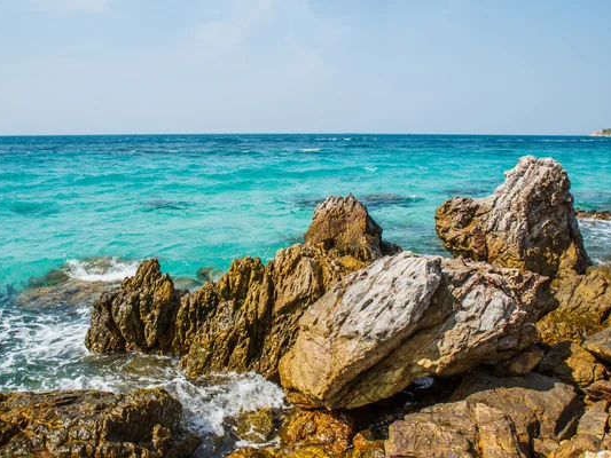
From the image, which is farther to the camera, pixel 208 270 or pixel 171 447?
pixel 208 270

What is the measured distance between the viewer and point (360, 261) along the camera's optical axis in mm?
11023

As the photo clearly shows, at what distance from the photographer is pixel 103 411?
243 inches

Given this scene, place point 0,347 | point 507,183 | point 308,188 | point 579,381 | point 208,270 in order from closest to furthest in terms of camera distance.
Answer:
point 579,381 < point 0,347 < point 507,183 < point 208,270 < point 308,188

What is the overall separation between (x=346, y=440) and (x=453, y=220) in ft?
24.4

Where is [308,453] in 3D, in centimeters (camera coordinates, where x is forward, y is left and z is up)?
(652, -5, -319)

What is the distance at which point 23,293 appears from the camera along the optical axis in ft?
43.3

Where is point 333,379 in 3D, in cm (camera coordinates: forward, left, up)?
(675, -40, -221)

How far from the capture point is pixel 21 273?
48.9 ft

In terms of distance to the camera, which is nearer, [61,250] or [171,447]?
[171,447]

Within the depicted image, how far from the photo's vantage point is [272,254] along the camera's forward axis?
1721cm

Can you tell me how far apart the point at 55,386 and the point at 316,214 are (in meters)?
7.38

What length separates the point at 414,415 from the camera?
21.5ft

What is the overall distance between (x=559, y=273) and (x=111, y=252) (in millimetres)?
14796

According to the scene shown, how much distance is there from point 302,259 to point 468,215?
5513mm

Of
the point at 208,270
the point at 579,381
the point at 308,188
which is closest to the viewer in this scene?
the point at 579,381

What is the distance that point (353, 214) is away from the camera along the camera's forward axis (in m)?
12.4

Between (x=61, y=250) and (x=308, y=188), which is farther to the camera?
(x=308, y=188)

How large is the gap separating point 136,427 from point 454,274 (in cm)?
515

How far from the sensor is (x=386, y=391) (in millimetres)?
7054

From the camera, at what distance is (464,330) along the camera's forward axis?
689cm

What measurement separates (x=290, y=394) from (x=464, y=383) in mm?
2816

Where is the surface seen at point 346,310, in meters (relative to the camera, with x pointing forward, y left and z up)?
(6.95, -0.62, -1.23)
